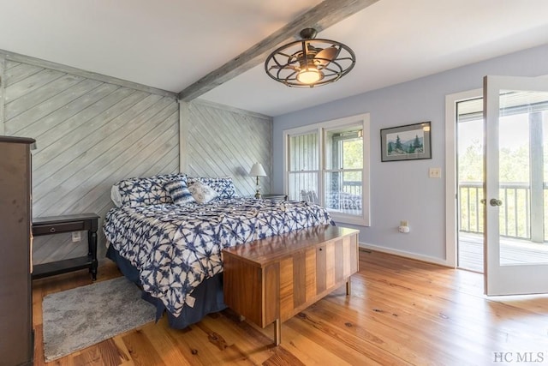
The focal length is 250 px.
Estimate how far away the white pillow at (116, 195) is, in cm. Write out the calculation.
Edges: (112, 185), (119, 207)
Physical size ≈ 27.5 cm
Size in the image = √((119 - 112)² + (207 - 185)²) = 23 px
Depth = focal length × physical size / size in the image = 250 × 27.5 / 23 = 298.9 cm
